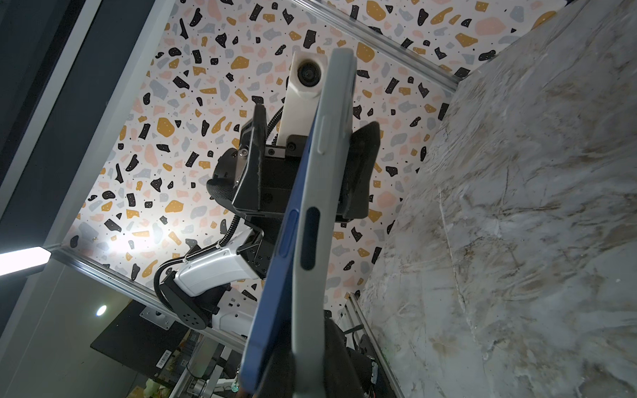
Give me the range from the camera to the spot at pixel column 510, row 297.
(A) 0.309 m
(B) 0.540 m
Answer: A
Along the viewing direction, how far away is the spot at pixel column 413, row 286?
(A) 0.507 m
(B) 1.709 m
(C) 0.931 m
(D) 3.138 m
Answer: A
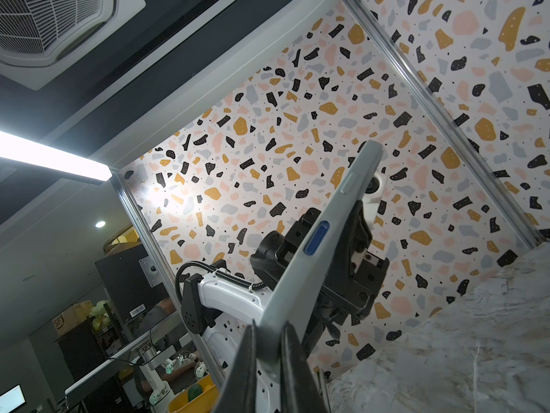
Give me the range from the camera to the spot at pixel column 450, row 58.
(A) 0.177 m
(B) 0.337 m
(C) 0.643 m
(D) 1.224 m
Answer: C
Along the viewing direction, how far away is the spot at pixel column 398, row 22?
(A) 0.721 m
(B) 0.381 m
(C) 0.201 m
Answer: A
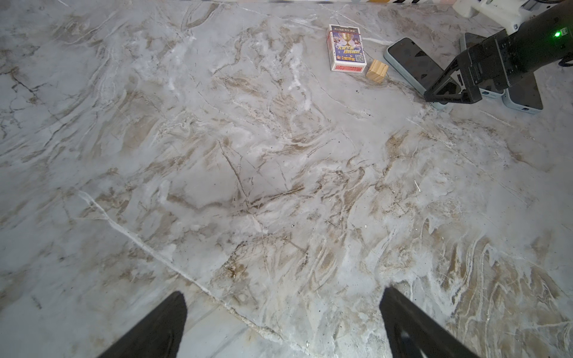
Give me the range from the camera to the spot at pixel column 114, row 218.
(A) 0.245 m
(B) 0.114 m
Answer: A
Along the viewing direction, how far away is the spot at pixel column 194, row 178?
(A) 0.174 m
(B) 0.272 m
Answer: B
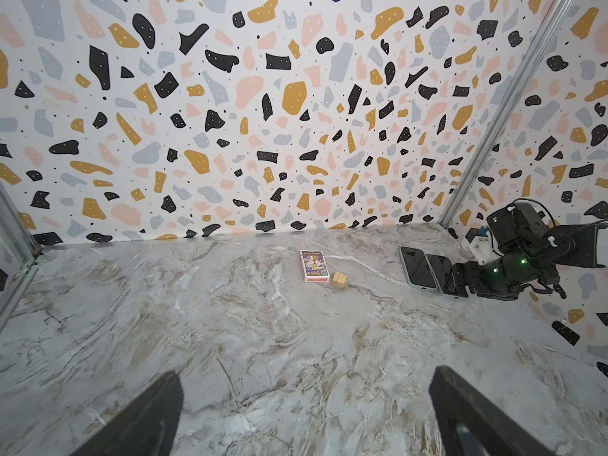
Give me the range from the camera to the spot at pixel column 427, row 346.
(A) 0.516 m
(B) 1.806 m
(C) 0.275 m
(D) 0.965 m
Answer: A
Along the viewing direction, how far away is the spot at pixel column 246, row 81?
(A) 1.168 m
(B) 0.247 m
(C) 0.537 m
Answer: C
